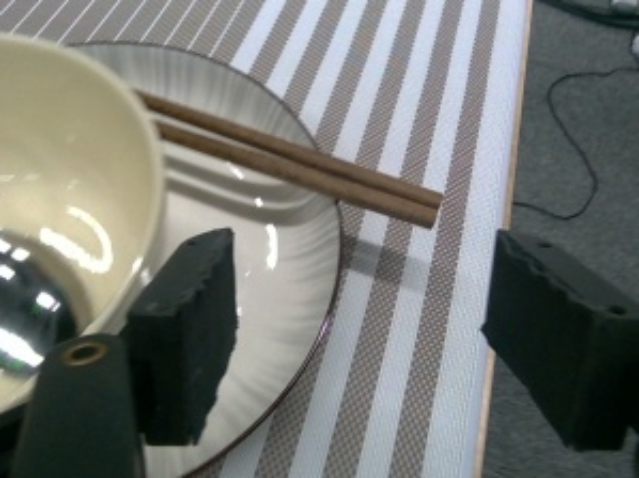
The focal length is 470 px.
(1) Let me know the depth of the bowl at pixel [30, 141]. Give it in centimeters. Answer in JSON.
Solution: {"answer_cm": 17.2}
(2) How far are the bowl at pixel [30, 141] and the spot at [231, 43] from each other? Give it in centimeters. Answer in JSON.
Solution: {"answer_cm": 12.2}
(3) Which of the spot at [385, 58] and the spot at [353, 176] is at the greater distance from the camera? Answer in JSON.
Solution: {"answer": "spot at [385, 58]"}
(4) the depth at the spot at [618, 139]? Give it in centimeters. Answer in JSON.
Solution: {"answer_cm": 111.7}
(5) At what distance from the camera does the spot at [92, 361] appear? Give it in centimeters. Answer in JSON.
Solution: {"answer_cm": 6.4}
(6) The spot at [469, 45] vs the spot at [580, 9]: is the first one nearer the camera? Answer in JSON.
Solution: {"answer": true}
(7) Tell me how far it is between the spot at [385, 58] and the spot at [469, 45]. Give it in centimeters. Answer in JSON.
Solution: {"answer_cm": 5.3}
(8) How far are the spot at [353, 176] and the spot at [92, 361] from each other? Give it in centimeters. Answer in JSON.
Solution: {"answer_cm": 12.5}
